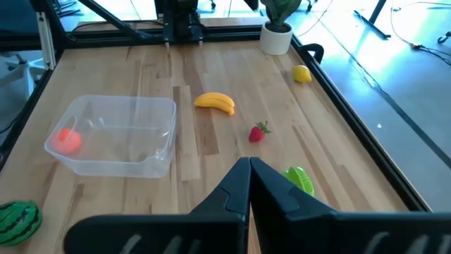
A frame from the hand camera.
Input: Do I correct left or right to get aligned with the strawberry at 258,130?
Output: right
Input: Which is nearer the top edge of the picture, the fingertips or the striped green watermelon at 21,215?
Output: the fingertips
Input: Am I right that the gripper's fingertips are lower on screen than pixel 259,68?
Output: yes
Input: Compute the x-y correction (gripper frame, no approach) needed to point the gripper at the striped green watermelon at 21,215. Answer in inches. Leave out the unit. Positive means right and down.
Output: (-11.8, 6.7)
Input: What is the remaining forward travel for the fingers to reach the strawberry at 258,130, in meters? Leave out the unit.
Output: 0.357
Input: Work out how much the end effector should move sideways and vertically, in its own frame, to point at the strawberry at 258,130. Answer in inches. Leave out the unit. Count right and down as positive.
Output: (2.1, 4.7)
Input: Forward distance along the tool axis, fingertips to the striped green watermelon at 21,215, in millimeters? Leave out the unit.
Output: 157
